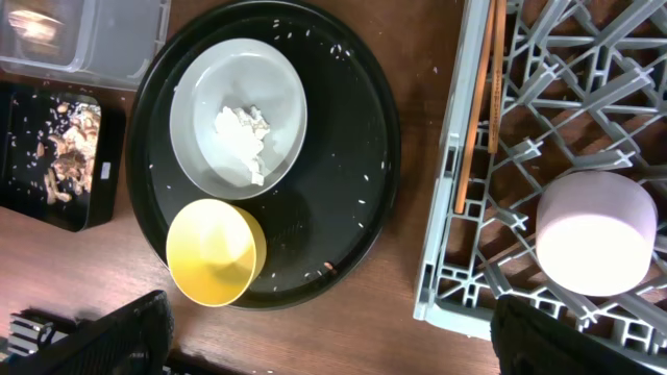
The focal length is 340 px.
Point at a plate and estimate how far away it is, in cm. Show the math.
Pixel: (242, 76)
Edge pixels: (238, 39), (238, 198)
Size in pixels = 198 - 39 = 159 px
True size ≈ 18.8 cm
Distance = focal length * true size / size in pixels = 340 * 18.8 / 159 = 40.2 cm
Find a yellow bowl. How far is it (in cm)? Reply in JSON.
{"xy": [216, 240], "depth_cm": 42.6}
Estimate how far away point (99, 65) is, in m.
0.387
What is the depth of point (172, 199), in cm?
45.3
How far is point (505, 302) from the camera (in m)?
0.089
